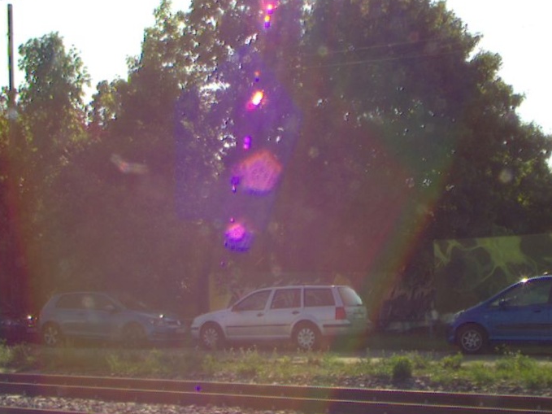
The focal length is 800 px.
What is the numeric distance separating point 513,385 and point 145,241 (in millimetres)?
14934

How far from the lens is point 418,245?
107 ft

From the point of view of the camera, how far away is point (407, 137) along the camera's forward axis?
105 ft

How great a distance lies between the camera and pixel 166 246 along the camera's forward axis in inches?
909

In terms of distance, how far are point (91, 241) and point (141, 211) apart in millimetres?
1791

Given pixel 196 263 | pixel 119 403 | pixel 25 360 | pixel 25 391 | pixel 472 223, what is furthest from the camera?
pixel 472 223

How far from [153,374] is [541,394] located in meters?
5.80

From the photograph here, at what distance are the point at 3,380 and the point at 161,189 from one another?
1225 cm

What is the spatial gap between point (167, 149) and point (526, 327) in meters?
13.5

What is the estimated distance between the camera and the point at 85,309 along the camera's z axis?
2021 centimetres

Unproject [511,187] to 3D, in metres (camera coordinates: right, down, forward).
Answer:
(10.96, -0.78, 38.95)

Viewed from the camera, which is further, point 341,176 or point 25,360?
point 341,176

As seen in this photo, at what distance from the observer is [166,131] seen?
25.3 meters

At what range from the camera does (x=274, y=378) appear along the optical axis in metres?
11.5

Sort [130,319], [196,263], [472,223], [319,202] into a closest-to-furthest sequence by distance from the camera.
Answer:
1. [130,319]
2. [196,263]
3. [319,202]
4. [472,223]

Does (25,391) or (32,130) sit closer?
(25,391)

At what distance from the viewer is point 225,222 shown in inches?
1017

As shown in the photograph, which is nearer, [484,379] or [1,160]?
[484,379]

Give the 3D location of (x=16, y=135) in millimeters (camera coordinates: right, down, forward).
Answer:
(-8270, -2203, 25135)

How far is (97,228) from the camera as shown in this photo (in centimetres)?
2319

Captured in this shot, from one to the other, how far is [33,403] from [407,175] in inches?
960

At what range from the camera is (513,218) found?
44706 millimetres

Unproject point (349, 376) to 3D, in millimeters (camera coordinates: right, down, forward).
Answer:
(1008, 2281, 11126)
